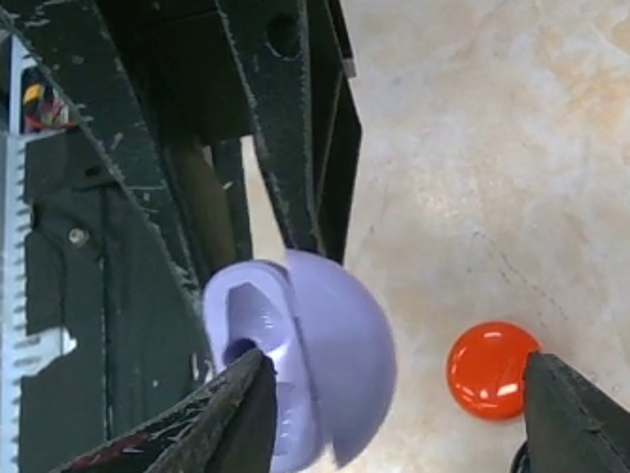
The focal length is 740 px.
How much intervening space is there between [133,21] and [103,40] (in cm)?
2.3

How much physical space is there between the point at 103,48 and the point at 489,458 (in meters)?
0.272

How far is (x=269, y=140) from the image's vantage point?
17.1 centimetres

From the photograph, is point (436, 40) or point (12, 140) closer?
point (436, 40)

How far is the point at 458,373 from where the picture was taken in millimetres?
353

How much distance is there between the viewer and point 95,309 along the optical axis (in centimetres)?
44.7

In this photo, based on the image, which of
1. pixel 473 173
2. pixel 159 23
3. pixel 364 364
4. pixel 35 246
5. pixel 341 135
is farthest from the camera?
pixel 35 246

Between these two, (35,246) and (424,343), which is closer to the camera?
(424,343)

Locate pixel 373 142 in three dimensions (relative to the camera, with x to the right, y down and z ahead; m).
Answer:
(0.035, -0.054, 0.435)

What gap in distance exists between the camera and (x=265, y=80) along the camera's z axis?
0.547 ft

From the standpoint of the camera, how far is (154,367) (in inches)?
16.75

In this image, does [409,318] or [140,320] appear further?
[140,320]

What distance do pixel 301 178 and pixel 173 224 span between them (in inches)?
1.25

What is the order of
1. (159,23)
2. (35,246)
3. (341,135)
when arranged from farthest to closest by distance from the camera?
(35,246), (341,135), (159,23)

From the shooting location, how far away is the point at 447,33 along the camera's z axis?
1.466 ft

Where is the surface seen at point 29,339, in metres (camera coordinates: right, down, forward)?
(-0.163, 0.060, 0.453)

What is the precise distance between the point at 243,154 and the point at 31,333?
16.1cm

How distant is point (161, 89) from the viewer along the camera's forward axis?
7.50 inches

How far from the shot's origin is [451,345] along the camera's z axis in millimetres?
378

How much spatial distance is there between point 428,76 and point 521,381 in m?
0.194

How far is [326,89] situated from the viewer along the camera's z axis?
0.192 metres

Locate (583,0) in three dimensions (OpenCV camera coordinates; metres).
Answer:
(0.159, -0.140, 0.425)

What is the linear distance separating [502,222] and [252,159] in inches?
6.17
